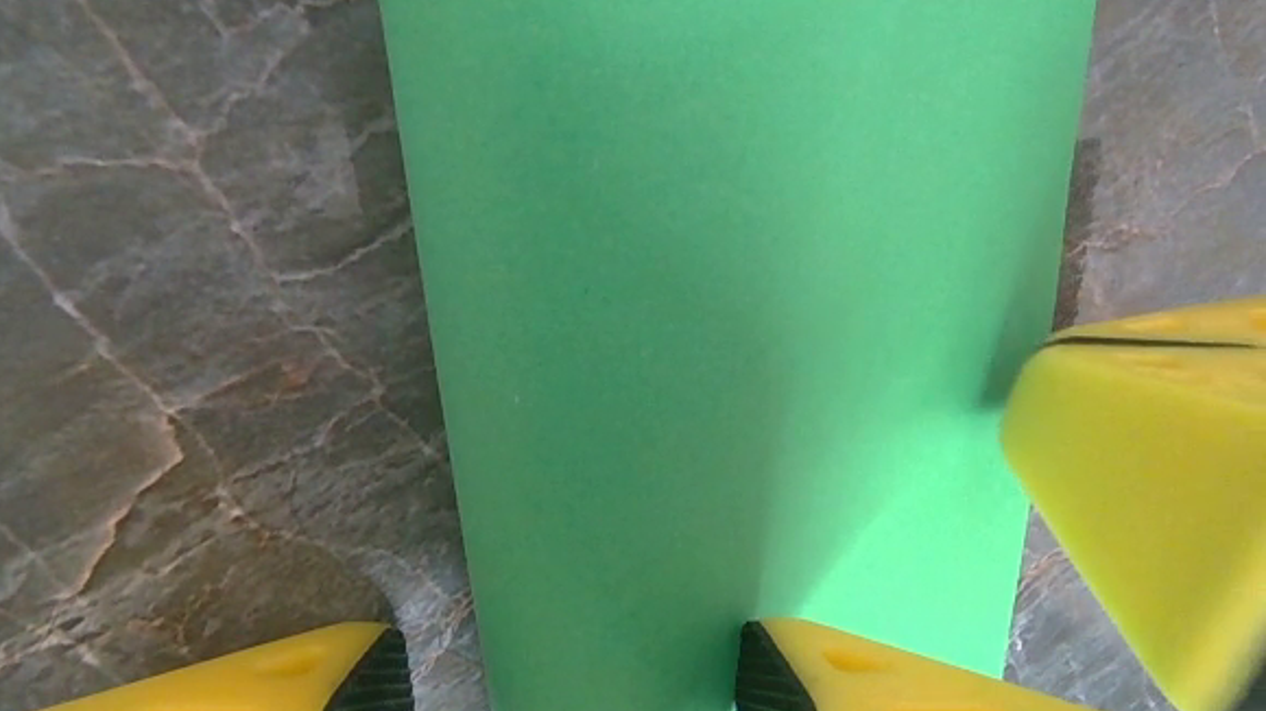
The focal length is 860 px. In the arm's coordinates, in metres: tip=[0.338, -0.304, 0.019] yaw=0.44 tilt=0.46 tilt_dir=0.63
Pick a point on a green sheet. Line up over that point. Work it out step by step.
Green sheet: at (738, 75)
Spot straight below the gripper: (567, 657)
Error right in the picture ≈ 0.011 m
Error up in the picture ≈ 0.061 m
Picture right, in the arm's axes = (cos(yaw), sin(yaw)) = (cos(0.44), sin(0.44)) = (0.905, 0.426)
Picture up, in the arm's axes = (-sin(yaw), cos(yaw)) = (-0.426, 0.905)
Move = error right × picture right + error up × picture up = 0.011 × (0.905, 0.426) + 0.061 × (-0.426, 0.905) = (-0.016, 0.060) m
Goal = tip + move = (0.338, -0.304) + (-0.016, 0.060) = (0.322, -0.244) m
Distance to move = √((-0.016)² + 0.060²) = 0.062 m
Lined up already (within 0.02 m)? 0.062 ≥ 0.02, so no
